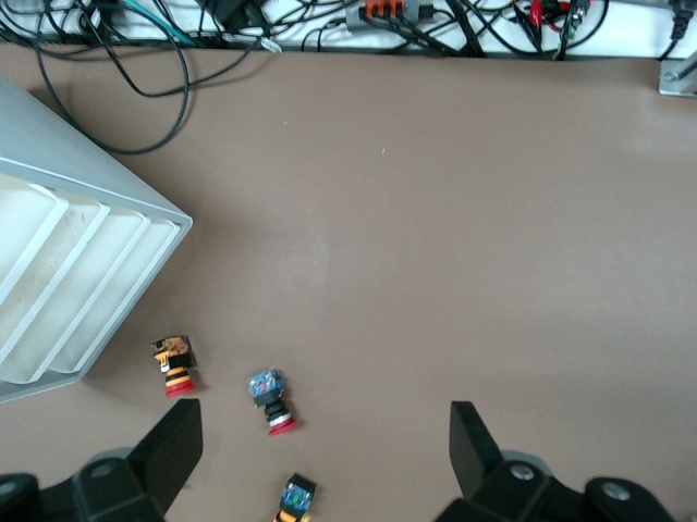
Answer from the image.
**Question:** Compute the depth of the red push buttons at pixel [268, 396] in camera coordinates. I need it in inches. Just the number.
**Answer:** 20.6

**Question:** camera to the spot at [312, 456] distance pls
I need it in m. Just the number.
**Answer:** 0.538

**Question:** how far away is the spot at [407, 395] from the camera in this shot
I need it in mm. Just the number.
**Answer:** 524

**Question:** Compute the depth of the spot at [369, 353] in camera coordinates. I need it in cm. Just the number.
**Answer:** 53.4

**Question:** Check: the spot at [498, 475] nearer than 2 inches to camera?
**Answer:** No

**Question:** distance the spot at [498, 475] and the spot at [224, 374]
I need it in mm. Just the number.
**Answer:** 509

